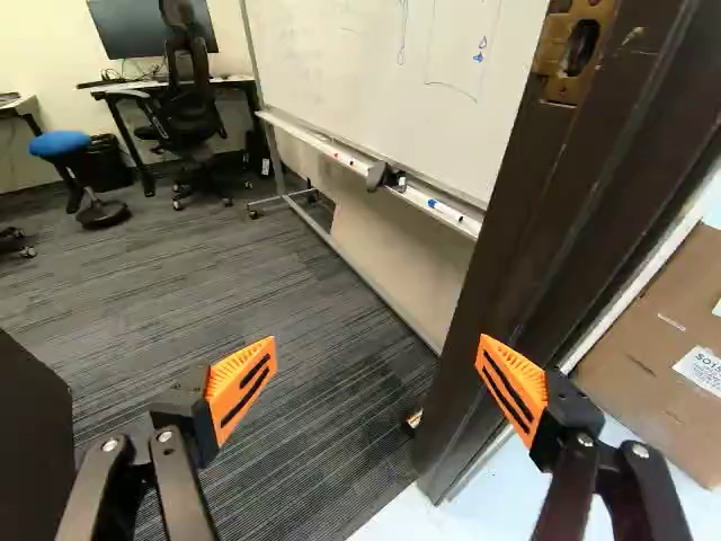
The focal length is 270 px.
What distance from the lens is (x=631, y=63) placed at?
0.510 ft

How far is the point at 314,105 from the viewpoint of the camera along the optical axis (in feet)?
3.708

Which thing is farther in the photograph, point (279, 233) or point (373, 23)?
point (279, 233)

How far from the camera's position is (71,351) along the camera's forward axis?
1125mm

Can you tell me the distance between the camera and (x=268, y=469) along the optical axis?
825mm

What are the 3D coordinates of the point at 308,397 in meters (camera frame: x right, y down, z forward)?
(-0.234, 0.428, 0.999)

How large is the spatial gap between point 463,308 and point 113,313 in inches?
65.55

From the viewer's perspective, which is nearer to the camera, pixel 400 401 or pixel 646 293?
pixel 646 293

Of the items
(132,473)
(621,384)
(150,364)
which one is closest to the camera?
(132,473)

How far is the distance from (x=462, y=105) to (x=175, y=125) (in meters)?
2.053

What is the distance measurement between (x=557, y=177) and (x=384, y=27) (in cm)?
75.1

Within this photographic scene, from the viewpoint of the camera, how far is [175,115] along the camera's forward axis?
177.8cm

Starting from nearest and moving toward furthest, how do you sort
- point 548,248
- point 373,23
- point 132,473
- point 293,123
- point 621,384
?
point 132,473, point 548,248, point 373,23, point 621,384, point 293,123

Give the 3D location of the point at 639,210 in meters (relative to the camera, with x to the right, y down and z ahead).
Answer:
(0.189, -0.051, 0.183)

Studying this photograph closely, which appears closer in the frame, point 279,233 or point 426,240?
point 426,240

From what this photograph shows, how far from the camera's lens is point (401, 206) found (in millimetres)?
1100

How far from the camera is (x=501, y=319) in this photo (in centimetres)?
31.4

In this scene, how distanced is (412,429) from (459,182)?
0.741 m

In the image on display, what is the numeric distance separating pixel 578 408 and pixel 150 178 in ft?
10.548

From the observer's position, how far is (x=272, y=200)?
2051mm

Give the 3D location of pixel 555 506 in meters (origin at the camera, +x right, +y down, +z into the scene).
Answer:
(0.058, 0.070, 0.081)

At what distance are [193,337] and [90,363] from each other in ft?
1.292

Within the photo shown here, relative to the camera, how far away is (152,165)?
2.614 meters
